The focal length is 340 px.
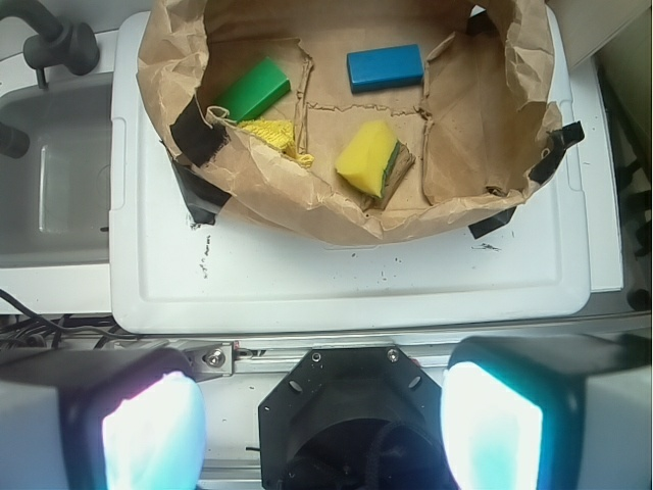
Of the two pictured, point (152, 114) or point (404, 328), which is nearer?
point (152, 114)

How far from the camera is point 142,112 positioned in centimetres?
29.5

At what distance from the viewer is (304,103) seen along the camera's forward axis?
0.939 ft

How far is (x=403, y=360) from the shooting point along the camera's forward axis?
10.27 inches

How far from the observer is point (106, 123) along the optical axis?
31.5 centimetres

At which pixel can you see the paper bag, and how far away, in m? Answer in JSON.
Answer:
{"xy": [254, 195], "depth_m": 0.178}

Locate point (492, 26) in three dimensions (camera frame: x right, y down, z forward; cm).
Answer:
(15.2, -18.6, 26.2)

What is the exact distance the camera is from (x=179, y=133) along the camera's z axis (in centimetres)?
17.0

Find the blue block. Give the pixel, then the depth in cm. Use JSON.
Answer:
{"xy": [385, 68], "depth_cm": 27.6}

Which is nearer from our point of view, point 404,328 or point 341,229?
point 341,229

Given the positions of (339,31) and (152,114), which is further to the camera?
(339,31)

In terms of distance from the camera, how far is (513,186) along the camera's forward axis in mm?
241

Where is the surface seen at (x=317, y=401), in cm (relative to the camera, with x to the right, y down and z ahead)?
(0.6, 11.2, 24.4)

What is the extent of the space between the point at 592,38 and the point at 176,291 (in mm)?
414

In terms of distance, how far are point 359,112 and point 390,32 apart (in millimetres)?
79

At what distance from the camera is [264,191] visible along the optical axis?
0.560 feet

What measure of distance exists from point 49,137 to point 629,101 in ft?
1.847

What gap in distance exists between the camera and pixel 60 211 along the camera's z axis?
317 mm

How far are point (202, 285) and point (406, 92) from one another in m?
0.244
